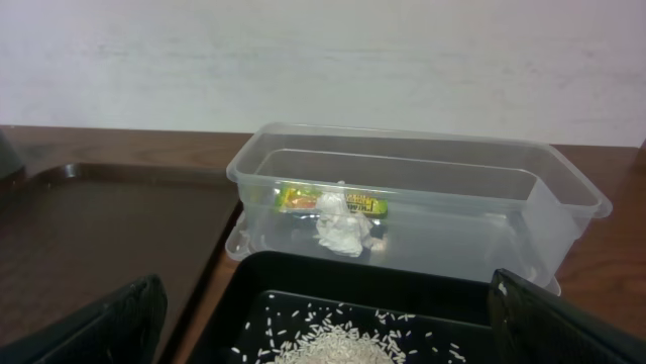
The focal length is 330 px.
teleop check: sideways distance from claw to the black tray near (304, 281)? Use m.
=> 0.015m left
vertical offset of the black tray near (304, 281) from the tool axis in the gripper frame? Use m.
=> 0.128m down
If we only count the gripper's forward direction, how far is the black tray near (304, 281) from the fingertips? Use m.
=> Around 0.152m
